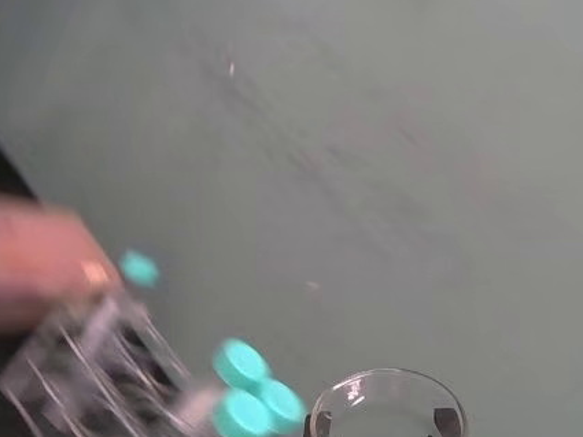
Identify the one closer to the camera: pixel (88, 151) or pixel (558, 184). Pixel (558, 184)
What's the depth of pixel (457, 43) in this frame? 52.9 cm
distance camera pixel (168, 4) 65.6 cm
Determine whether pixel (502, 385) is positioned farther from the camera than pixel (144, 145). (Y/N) N
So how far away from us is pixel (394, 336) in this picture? 53.3 cm
